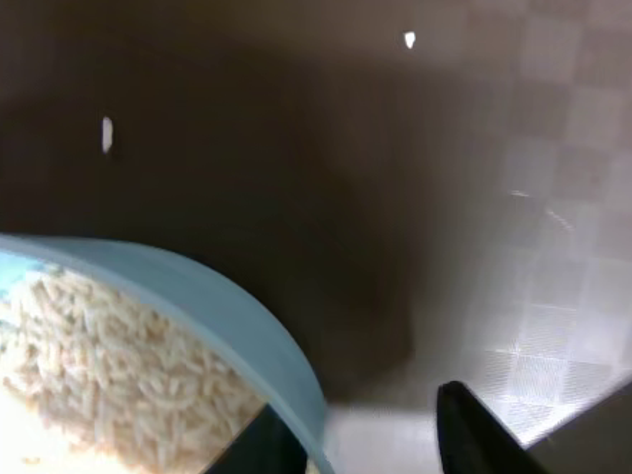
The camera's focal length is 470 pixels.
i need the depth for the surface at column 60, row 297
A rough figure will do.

11 cm.

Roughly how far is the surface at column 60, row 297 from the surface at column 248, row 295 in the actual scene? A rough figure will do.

4 cm

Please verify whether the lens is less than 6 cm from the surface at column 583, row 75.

No.

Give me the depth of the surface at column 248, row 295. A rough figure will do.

Roughly 11 cm from the viewpoint.

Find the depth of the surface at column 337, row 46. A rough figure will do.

10 cm.

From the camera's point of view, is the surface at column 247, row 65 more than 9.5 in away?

No.

